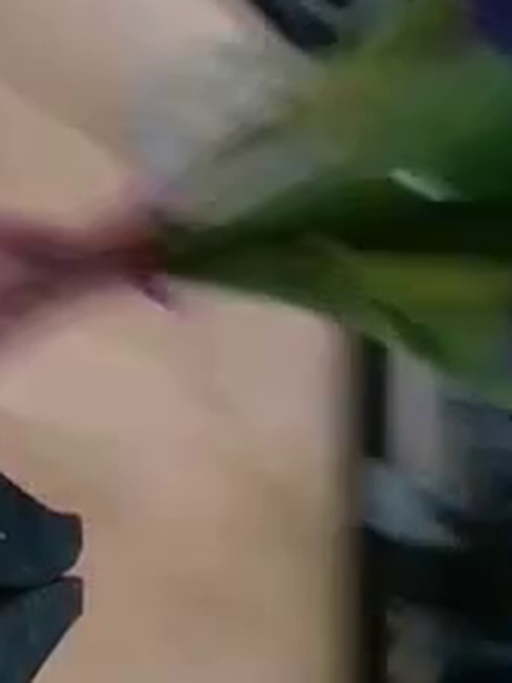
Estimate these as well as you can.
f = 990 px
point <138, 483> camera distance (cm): 48
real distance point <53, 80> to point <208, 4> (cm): 18
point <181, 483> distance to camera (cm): 52
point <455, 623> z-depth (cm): 69
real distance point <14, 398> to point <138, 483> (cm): 10
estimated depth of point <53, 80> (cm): 46
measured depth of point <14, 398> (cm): 41
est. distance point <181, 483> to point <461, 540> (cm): 27
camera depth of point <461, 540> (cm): 70
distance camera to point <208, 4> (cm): 61
